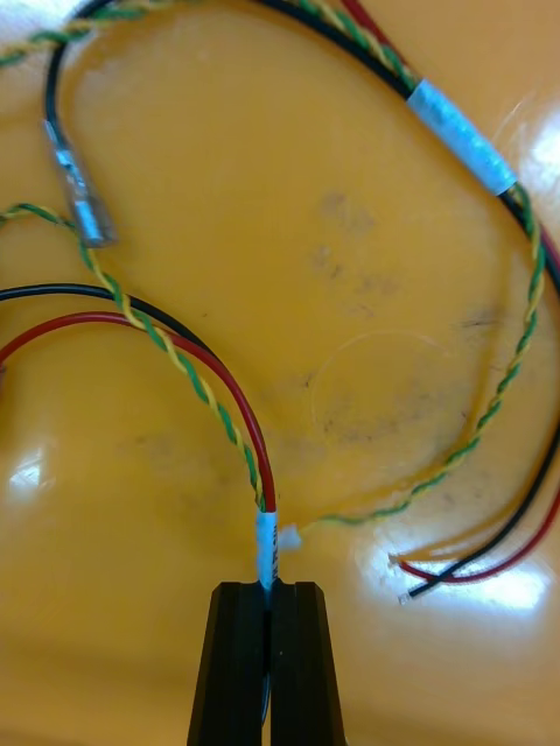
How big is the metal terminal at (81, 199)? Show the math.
Physical span: about 2.3 cm
Edges: (44, 125), (104, 245)
Apparent span = sqrt((104 - 44)^2 + (245 - 125)^2) = 134 px
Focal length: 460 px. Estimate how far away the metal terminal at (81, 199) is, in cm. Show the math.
Distance from the camera = focal length * physical span / apparent span = 460 * 2.3 / 134 = 7.9 cm
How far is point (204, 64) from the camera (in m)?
0.08
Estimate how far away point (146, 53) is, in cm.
7.7
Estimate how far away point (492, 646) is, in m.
0.12
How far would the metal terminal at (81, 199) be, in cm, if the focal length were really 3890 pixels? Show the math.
Distance from the camera = focal length * physical span / apparent span = 3890 * 2.3 / 134 = 66.8 cm
